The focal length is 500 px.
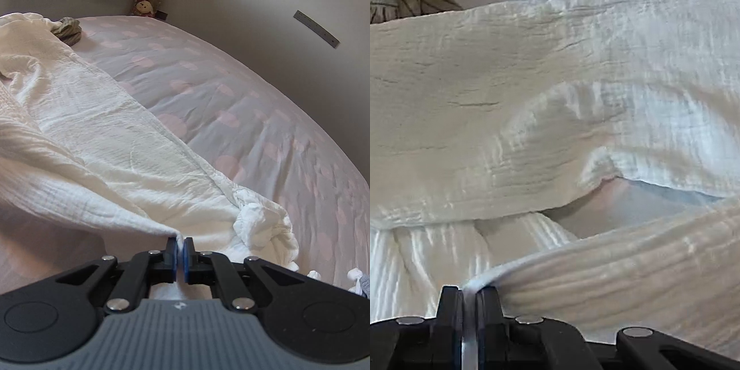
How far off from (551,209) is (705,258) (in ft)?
0.635

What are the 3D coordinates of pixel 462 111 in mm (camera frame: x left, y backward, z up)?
(69, -369, 55)

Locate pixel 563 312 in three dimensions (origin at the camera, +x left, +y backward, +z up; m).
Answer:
(-0.003, -0.155, -0.040)

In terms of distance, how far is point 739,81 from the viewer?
0.394 m

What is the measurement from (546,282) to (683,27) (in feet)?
1.128

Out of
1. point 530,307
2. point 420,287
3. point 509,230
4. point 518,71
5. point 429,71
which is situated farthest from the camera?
point 518,71

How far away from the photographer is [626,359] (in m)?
0.094

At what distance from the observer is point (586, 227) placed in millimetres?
344

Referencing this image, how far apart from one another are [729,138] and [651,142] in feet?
0.199

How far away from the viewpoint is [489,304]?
0.415 feet

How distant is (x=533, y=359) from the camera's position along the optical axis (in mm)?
99

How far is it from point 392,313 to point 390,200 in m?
0.070

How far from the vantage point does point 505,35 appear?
40.7 cm

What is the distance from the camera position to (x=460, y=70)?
0.383 m

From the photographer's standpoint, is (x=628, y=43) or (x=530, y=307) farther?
(x=628, y=43)

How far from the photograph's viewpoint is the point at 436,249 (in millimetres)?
297

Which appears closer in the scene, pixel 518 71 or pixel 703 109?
pixel 703 109

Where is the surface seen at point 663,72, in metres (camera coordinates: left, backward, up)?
(-0.092, -0.401, 0.092)

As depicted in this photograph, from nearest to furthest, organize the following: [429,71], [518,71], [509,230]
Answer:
[509,230]
[429,71]
[518,71]

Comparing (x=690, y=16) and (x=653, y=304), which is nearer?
(x=653, y=304)

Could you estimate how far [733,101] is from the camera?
0.384m

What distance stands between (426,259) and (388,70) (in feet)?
0.480

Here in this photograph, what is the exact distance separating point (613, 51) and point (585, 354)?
36.2 centimetres
